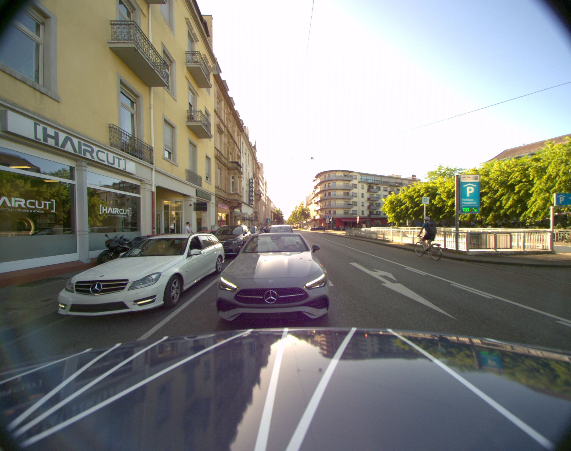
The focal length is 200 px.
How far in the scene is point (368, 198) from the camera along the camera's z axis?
65767 mm

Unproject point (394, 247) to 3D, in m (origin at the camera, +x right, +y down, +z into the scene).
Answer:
(7.61, 1.42, 14.16)

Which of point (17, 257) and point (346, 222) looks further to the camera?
point (346, 222)

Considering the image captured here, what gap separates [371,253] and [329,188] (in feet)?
168

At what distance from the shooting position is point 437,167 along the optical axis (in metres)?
41.2

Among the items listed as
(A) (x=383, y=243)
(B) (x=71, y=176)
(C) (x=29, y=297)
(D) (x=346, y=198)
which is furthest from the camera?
(D) (x=346, y=198)

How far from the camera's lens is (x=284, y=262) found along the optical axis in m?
3.94

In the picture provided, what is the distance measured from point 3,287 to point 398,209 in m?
35.9

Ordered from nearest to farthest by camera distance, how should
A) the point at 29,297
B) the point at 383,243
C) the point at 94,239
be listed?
1. the point at 29,297
2. the point at 94,239
3. the point at 383,243

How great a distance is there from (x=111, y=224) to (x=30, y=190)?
10.7ft

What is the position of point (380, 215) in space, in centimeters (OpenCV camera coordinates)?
(3219, -425, 6835)

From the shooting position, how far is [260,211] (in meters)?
56.0

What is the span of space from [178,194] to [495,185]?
26446 millimetres

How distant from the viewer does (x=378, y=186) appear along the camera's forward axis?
68.0 meters

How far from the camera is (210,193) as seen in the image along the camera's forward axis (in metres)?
17.8

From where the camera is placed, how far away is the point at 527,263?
7.93m

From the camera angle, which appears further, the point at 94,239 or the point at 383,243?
the point at 383,243

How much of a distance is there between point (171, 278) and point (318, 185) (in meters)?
70.6

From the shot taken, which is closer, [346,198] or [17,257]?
[17,257]

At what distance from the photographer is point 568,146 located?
46.2 ft

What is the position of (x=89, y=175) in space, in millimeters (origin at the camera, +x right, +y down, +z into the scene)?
(-7003, -1847, 7108)

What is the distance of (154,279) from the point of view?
3.66 m

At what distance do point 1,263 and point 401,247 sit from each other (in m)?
17.4
